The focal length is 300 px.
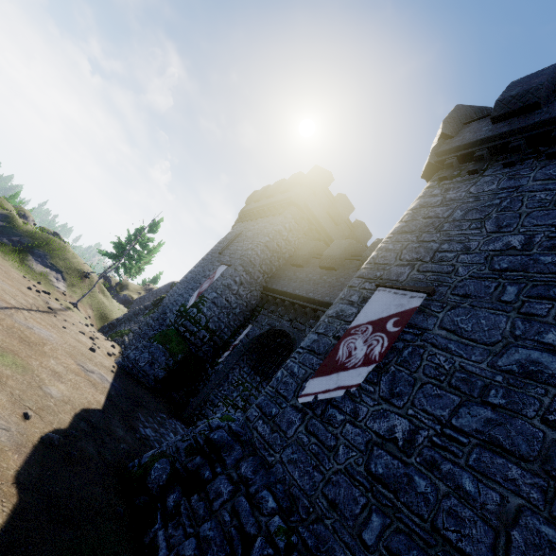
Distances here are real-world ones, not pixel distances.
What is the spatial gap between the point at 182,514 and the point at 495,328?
7311 mm

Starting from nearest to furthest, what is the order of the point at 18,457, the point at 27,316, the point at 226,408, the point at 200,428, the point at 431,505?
the point at 431,505 → the point at 18,457 → the point at 200,428 → the point at 27,316 → the point at 226,408

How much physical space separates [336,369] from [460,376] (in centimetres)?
271

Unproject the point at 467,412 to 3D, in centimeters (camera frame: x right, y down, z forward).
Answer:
(313, 222, 510)

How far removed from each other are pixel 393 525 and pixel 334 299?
9582mm

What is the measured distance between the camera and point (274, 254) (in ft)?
65.6

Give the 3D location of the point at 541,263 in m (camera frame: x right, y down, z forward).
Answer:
(5.27, -0.29, 6.18)

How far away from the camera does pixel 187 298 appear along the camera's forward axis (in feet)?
68.5

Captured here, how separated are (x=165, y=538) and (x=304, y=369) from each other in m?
4.61

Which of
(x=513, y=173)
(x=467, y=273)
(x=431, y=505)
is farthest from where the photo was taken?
(x=513, y=173)

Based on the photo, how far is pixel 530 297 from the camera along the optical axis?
5.82 meters

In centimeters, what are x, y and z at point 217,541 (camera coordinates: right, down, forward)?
(-109, 477, 551)

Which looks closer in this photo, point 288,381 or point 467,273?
point 467,273

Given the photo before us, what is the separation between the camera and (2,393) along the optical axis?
6.84 meters

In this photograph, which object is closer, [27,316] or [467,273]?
[467,273]

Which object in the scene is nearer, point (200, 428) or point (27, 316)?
point (200, 428)

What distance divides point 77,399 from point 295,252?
1339 cm

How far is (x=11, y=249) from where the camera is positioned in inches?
867

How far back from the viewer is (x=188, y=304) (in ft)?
63.7

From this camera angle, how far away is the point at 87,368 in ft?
37.9

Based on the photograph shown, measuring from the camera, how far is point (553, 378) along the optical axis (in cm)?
470

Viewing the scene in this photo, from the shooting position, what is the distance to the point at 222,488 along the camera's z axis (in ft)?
21.2

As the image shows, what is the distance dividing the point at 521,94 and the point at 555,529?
11.5m
